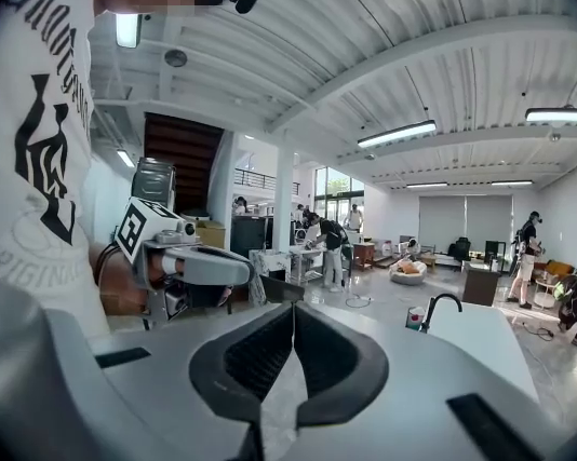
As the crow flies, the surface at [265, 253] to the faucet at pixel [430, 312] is 2.03 meters.
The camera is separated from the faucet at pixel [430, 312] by 0.85 meters.
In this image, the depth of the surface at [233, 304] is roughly 2.30 meters.
